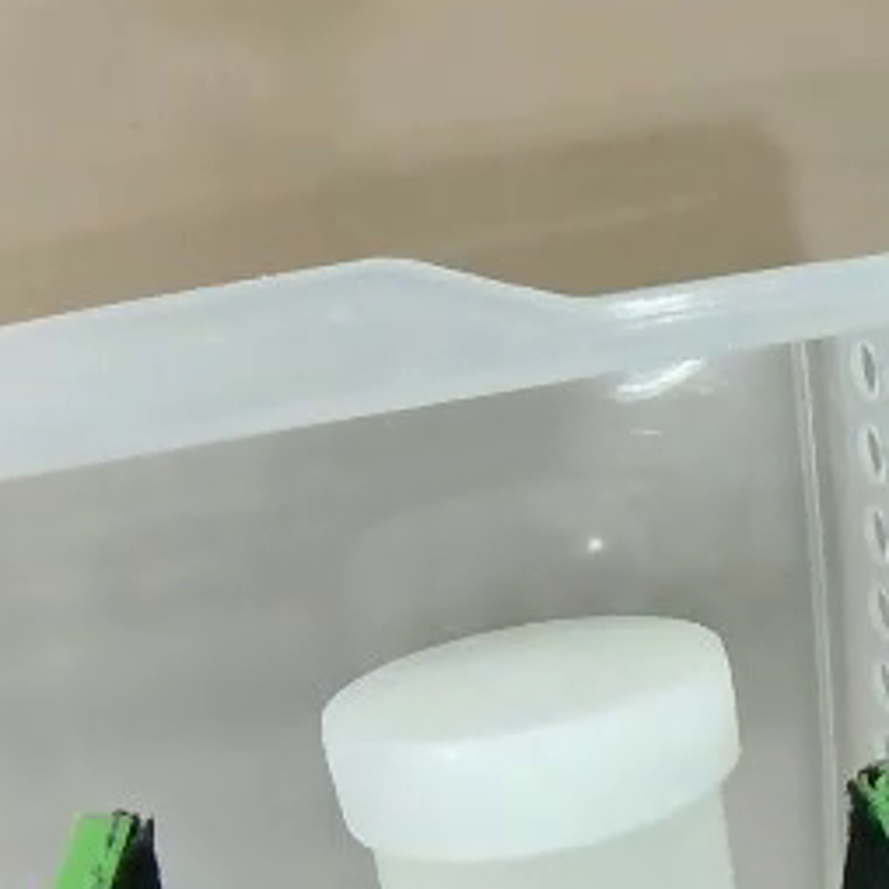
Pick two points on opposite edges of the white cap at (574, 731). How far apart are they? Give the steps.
Actual size ≈ 4.8 cm
Opposite edges: (335, 779), (733, 700)
Size in pixels = √((733 − 335)² + (779 − 700)²) = 406 px
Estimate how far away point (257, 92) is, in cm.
16.6
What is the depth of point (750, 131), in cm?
17.1
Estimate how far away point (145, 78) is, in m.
0.165
